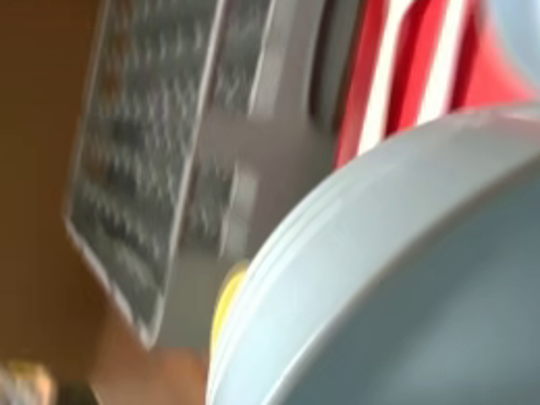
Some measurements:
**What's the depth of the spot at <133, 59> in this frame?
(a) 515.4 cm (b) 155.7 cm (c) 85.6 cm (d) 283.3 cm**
(c) 85.6 cm

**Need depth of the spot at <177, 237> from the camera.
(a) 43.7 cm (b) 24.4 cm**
(a) 43.7 cm

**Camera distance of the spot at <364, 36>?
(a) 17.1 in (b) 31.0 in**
(a) 17.1 in

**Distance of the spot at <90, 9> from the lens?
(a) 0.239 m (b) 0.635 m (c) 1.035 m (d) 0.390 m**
(c) 1.035 m

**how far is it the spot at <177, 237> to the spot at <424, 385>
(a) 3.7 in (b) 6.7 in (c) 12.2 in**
(c) 12.2 in

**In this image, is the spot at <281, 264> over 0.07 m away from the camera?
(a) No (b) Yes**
(b) Yes

